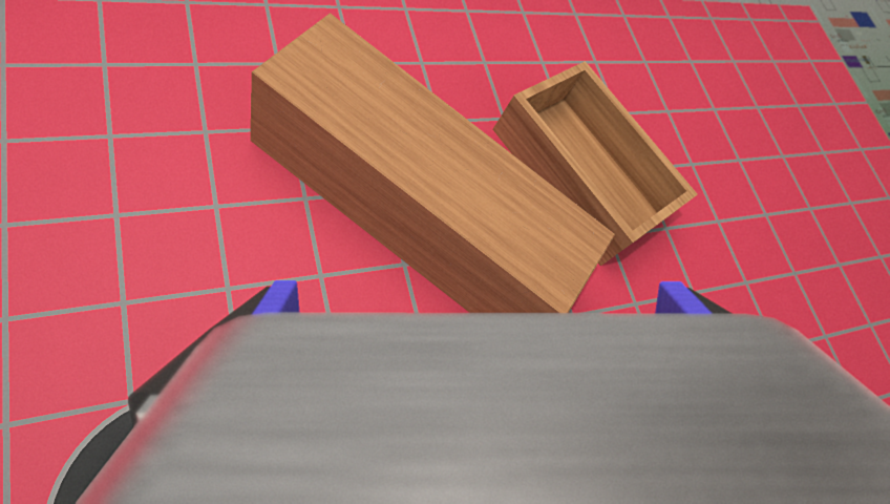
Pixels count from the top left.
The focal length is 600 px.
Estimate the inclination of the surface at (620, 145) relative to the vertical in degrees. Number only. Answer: 0
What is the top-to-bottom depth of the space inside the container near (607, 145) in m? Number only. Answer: 0.03
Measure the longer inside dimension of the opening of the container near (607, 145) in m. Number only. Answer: 0.11
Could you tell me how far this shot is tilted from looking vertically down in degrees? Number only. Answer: 30
